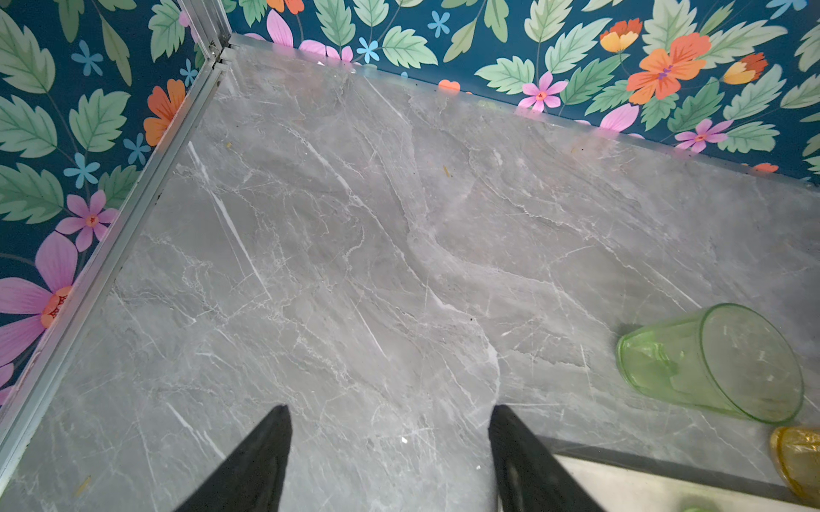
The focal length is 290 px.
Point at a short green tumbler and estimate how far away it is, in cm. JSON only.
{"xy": [713, 359], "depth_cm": 21.7}
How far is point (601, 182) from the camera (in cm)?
38.5
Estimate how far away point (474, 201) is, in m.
0.352
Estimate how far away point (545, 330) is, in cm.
30.8
